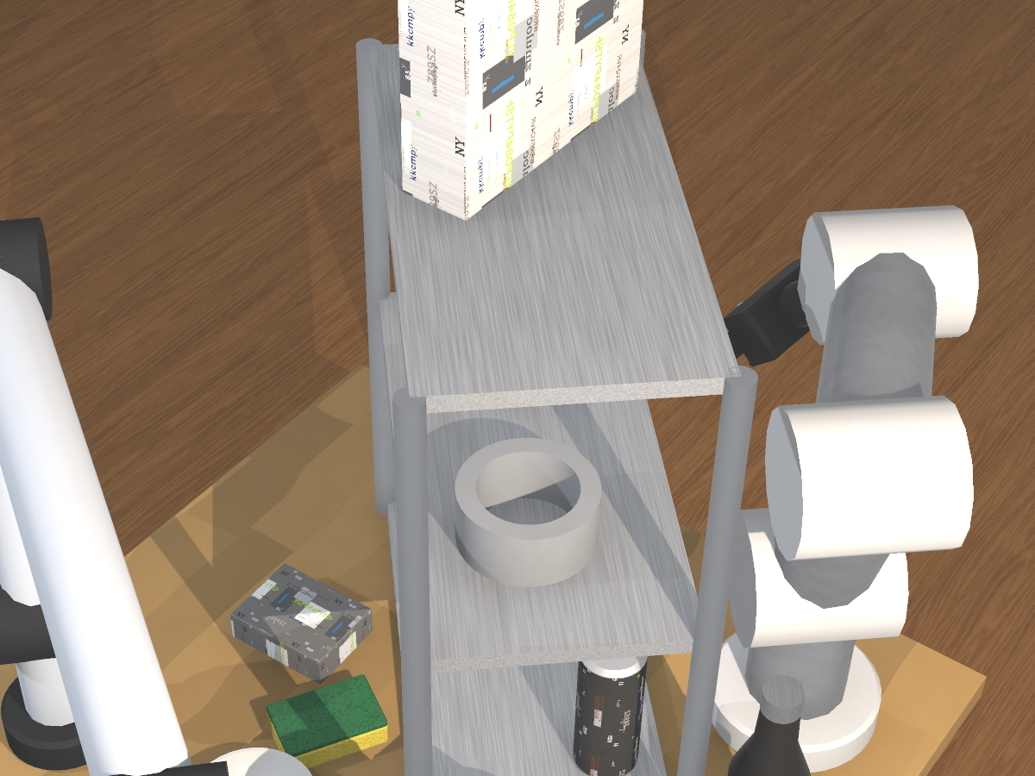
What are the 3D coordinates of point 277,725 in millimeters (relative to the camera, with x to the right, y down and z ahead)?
(-196, 276, 1546)

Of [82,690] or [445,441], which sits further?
[445,441]

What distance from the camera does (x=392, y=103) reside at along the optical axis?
139.0cm

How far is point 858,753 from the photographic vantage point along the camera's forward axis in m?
1.564

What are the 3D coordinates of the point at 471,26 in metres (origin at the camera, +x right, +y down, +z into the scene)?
(-0.029, -0.227, 1.187)

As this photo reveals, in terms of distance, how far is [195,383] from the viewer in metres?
2.876

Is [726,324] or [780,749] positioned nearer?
[780,749]

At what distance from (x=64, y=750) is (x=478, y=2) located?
0.717 metres

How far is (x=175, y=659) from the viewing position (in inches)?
64.26

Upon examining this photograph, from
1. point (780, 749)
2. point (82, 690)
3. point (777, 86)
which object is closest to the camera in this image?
point (82, 690)

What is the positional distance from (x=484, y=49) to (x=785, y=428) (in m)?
0.337

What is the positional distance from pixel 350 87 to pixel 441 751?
2161mm

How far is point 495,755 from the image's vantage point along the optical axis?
60.76 inches

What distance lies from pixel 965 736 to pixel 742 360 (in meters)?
0.763

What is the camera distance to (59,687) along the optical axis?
1.502 metres

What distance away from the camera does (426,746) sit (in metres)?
1.351

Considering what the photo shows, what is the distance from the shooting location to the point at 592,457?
4.792 feet
